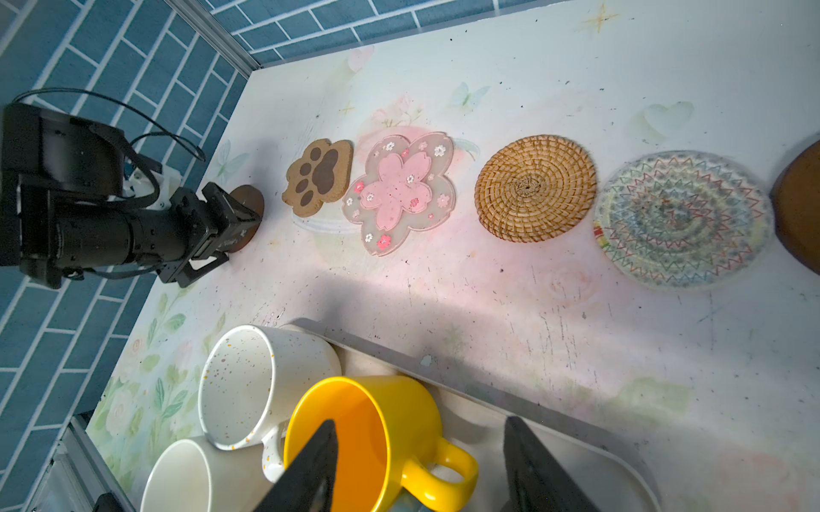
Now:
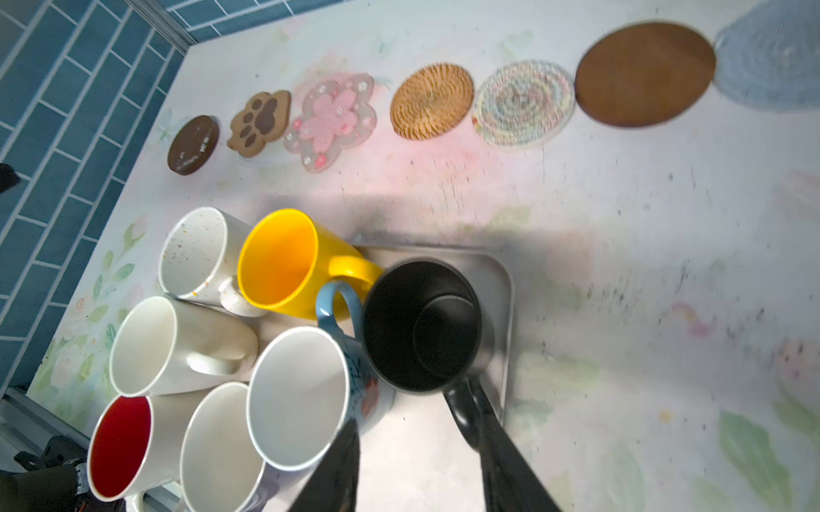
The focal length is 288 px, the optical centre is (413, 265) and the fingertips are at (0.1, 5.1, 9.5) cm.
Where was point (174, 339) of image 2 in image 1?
[210, 503]
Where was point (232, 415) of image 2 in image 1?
out of view
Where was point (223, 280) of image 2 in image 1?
[268, 431]
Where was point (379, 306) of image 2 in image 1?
out of view
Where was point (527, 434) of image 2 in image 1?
out of view
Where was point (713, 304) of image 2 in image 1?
out of view
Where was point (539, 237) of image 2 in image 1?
[704, 445]
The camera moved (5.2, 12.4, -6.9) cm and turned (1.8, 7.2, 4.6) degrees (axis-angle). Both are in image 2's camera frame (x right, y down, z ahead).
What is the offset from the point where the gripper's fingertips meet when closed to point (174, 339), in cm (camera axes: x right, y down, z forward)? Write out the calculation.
In image 1: (210, 503)
Lens distortion: small
With the camera's turn undone = (210, 503) rotated by (-1.8, -7.2, -4.6) degrees = (167, 564)
Shift in y = 564 - 339 = 225 px
Pixels from centre = 564 - 265 = 299 px
Depth = (focal length * move down - pixels from centre * move ahead) / shift = (288 * 12.4 - 299 * (-6.9)) / 225 = (3571.2 - (-2063.1)) / 225 = 5634.3 / 225 = 25.0 cm
Right of the camera ~ -20.8 cm
Down from the camera ~ 6.0 cm
Offset = (right, down, depth) - fingertips = (-20.8, 6.0, 25.0) - (0.1, 5.1, 9.5) = (-20.9, 0.9, 15.5) cm
If I closed now, would that point be between the fingertips? no
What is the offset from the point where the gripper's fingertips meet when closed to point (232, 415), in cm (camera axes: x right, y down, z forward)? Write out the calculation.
In image 1: out of view, so can't triangulate
Depth ~ 24.6 cm
Right of the camera ~ -15.5 cm
Down from the camera ~ 12.0 cm
Offset = (right, down, depth) - fingertips = (-15.5, 12.0, 24.6) - (0.1, 5.1, 9.5) = (-15.6, 6.9, 15.1) cm
If I closed now, would that point be between the fingertips? no
